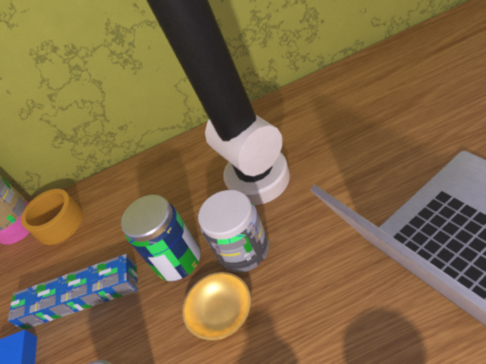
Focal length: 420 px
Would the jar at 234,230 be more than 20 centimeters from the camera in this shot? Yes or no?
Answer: yes
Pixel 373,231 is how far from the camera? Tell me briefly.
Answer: Pixel 373,231 sits about 39.5 centimeters away.
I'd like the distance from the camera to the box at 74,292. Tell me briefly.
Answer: 63.7 centimeters from the camera.
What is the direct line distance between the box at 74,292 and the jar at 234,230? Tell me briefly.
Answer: Roughly 27.6 centimeters.
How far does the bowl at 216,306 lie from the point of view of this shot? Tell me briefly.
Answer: That's 59.5 centimeters.
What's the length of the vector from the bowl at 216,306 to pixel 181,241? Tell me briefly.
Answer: approx 10.4 centimeters
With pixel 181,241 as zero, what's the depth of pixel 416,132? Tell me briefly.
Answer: 11.1 centimeters more distance.
